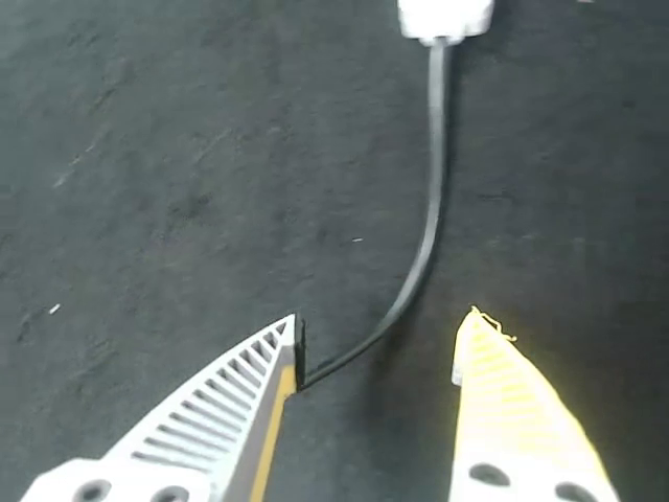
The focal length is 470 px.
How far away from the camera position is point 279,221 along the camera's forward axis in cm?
16.4

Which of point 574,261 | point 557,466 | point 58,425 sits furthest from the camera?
point 58,425

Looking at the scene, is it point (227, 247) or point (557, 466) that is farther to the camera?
point (227, 247)

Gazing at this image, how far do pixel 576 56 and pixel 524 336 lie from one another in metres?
0.092

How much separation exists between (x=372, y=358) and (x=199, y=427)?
2.78 inches

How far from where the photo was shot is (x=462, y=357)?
4.27 inches

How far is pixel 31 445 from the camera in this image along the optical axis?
0.544 feet

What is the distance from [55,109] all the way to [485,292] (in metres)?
0.180

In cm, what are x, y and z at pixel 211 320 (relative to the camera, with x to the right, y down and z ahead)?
(-3.8, 2.6, 16.2)

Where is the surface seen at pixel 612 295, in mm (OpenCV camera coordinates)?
(83, 15, 137)

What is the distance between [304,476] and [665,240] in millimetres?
127

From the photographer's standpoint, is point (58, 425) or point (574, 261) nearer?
point (574, 261)

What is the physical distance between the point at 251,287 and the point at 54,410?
0.082m

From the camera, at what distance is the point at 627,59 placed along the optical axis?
0.151m

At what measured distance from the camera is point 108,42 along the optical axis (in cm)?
19.7

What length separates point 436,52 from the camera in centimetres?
16.2

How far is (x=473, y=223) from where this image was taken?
0.492ft

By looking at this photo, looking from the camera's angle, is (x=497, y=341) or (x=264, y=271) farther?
(x=264, y=271)

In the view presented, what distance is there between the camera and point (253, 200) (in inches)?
6.61

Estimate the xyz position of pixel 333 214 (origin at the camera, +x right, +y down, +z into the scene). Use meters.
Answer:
(0.004, -0.010, 0.160)

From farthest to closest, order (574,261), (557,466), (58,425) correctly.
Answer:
(58,425) > (574,261) > (557,466)

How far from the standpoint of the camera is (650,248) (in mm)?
138

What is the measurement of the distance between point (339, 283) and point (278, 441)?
0.172 ft
